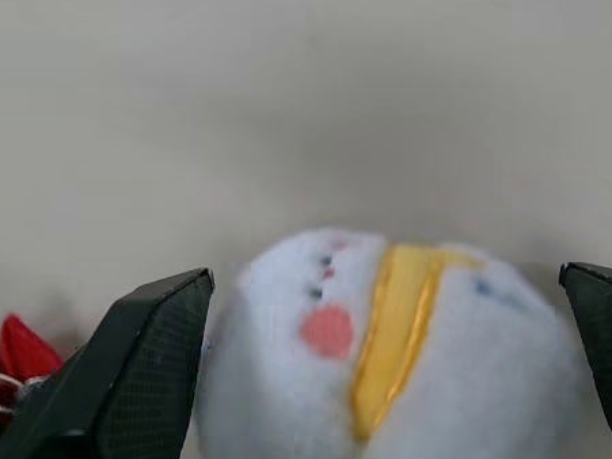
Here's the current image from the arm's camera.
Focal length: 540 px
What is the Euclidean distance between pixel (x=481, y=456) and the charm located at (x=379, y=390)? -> ~0.7 in
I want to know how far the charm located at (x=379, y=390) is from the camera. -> ~3.0 in
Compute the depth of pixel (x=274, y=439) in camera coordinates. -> ~3.1 in
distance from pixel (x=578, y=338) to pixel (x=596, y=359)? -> ~0.4 in
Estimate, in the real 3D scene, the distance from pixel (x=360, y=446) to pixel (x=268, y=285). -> ~1.2 in
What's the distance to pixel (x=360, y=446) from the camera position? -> ~3.0 in
